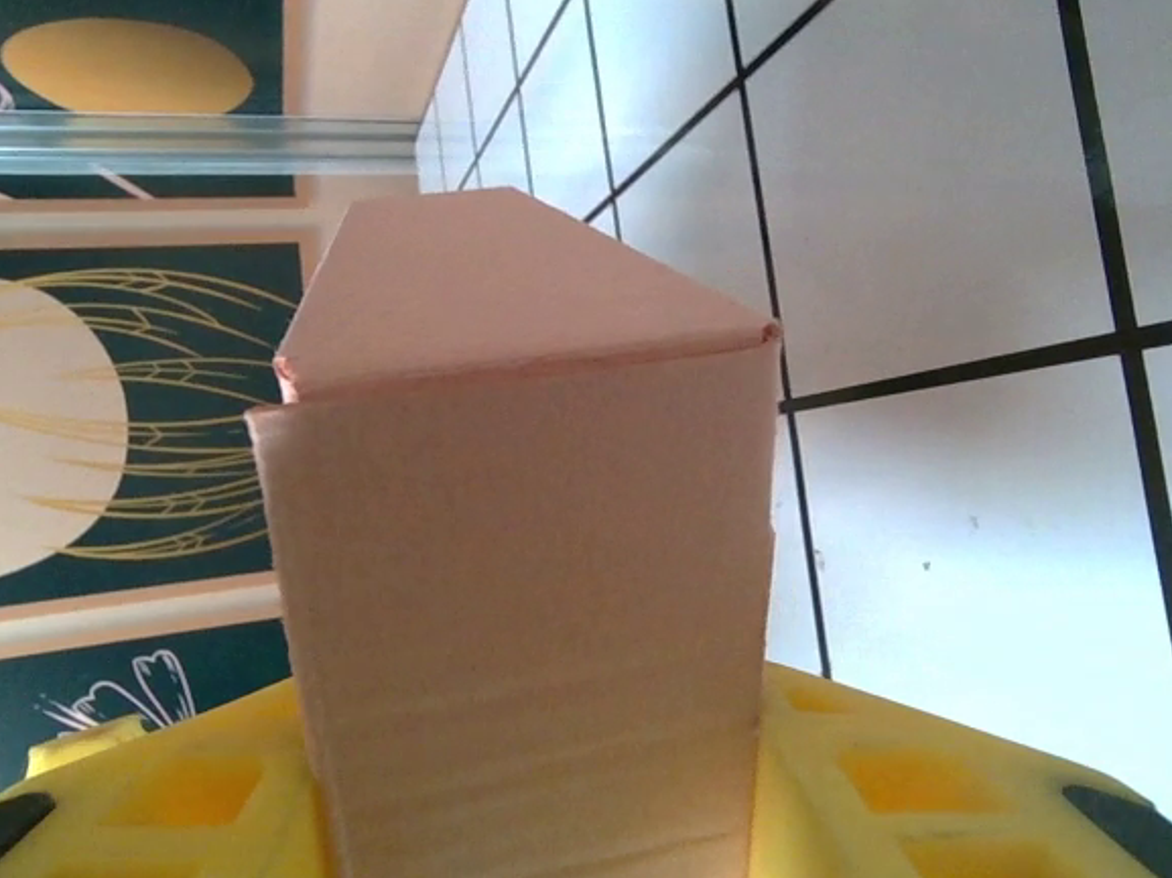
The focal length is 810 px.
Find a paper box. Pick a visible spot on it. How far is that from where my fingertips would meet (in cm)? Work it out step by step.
Where the fingertips would meet: at (549, 707), depth ≈ 9.3 cm
Paper box: at (516, 452), depth ≈ 6.0 cm
Ahead = object depth − fingertip depth = 6.0 − 9.3 = -3.3 cm
Right of the fingertips ≈ -0.3 cm
Down from the fingertips ≈ -3.1 cm
Total distance = √(ahead² + right² + down²) = √((-3.3)² + (-0.3)² + (-3.1)²) = 4.5 cm
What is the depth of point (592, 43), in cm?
34.3
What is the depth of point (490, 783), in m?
0.070
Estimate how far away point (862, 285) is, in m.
0.201
